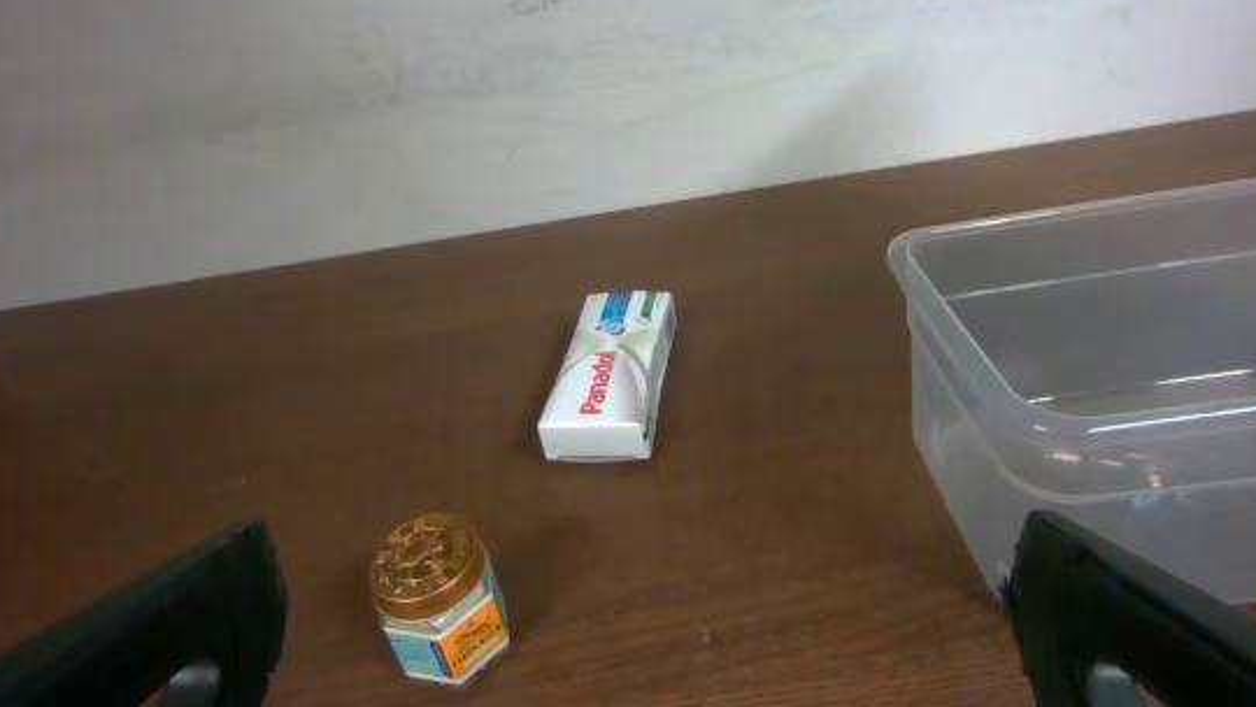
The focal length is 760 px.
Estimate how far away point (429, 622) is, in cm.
24.9
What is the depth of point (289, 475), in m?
0.387
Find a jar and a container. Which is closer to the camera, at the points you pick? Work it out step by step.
Jar: pixel (436, 591), depth ~ 24.8 cm
Container: pixel (1154, 331), depth ~ 34.0 cm
Compare the depths: 24.8 < 34.0
Answer: jar
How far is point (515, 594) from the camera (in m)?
0.303
